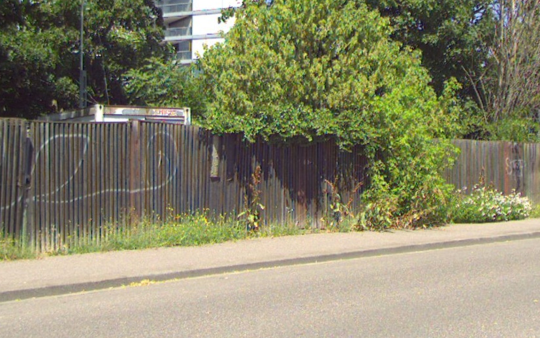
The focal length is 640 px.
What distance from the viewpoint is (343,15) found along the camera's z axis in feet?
58.1

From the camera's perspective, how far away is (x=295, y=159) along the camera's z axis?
44.5ft

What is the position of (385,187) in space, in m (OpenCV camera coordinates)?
(2.67, 0.41, 15.33)

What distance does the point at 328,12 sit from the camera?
16.6 meters

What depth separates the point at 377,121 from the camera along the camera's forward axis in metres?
17.0

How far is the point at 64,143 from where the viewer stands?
10.1 metres

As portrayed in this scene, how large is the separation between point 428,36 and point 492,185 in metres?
5.27

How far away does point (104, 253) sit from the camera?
9.47 meters

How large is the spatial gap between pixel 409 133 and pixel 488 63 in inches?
396

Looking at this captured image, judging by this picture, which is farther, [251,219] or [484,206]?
[484,206]

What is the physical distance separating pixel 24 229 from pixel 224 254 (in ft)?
10.2

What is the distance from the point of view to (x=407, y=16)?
21797 millimetres

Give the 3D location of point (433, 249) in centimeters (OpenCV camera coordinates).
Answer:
(275, 131, 1127)

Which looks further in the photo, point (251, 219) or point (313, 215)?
point (313, 215)

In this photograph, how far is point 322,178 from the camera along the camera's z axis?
14.1m

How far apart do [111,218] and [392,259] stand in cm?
457

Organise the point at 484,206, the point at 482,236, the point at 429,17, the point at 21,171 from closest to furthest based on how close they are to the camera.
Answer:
the point at 21,171, the point at 482,236, the point at 484,206, the point at 429,17

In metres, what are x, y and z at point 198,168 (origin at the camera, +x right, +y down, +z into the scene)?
(-1.33, -0.02, 11.82)

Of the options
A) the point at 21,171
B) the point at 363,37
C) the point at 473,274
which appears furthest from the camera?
the point at 363,37

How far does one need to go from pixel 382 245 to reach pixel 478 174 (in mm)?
7792

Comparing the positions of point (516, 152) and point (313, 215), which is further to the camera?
point (516, 152)

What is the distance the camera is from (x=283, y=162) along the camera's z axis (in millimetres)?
13393

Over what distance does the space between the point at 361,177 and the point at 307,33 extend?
4.60 m
